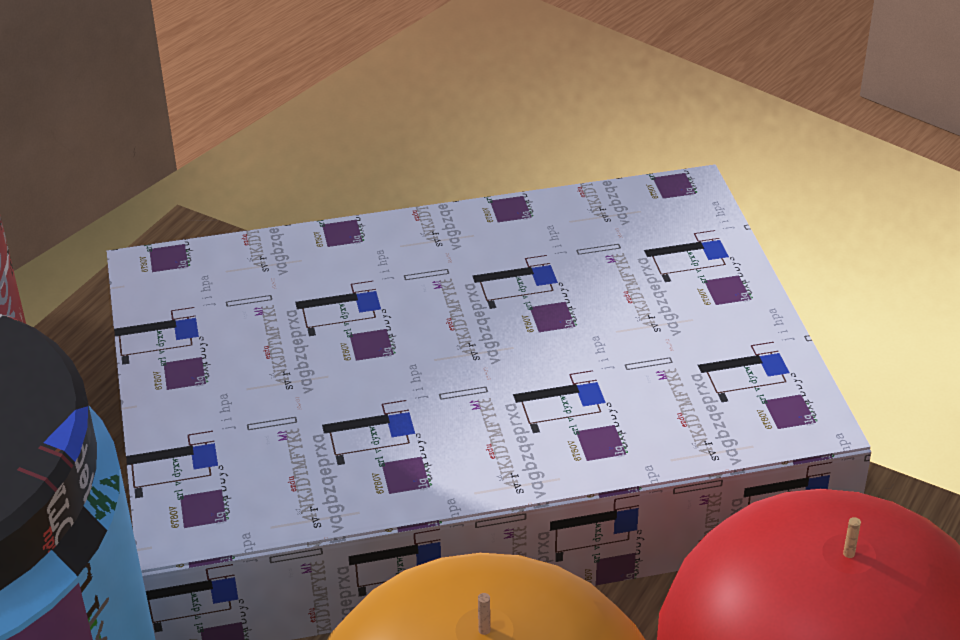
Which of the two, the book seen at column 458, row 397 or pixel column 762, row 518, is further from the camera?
book seen at column 458, row 397

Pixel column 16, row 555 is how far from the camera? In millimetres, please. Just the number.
314

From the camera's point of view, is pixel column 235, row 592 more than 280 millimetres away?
yes

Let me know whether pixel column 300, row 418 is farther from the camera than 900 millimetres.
no

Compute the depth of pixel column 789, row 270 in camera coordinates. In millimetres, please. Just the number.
577

